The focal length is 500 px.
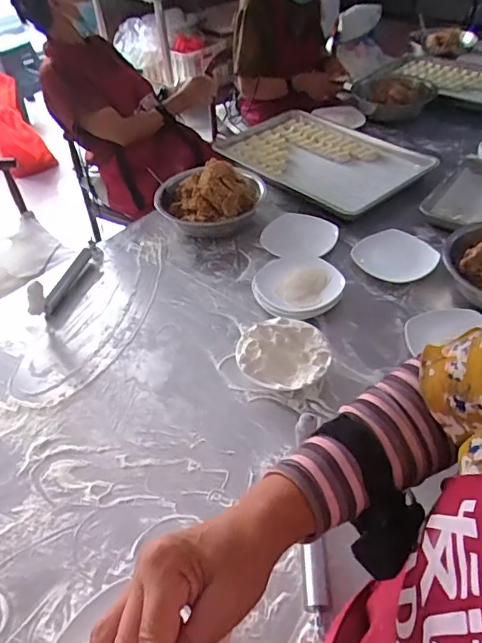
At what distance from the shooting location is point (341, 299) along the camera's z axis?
1.075m

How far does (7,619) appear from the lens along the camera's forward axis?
0.687 meters

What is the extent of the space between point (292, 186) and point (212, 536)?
4.252 ft

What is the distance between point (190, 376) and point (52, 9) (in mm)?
1285

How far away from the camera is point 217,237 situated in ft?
4.384

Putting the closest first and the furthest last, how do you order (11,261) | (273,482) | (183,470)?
(273,482) → (183,470) → (11,261)

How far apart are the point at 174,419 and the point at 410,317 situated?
543 mm

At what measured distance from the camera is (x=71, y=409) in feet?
3.102

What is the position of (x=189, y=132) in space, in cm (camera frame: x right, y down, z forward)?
(-17.6, -64.4, 170.6)

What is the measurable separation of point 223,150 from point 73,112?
491 millimetres

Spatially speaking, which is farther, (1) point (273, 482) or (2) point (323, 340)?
(2) point (323, 340)

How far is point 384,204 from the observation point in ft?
4.340

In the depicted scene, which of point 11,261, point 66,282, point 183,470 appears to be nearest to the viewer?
point 183,470

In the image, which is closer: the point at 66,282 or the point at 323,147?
the point at 66,282

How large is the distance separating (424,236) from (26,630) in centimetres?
114.2

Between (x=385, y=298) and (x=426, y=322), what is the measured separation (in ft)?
0.367

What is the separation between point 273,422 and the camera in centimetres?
89.2

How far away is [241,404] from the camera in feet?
3.032

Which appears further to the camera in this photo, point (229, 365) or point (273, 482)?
point (229, 365)

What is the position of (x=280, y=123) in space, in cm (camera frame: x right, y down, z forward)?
(13.6, -69.1, 174.7)

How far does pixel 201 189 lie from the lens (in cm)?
128.5

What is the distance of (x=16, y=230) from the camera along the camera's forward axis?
5.246 feet

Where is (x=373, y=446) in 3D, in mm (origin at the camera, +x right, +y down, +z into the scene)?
(103, 97, 389)
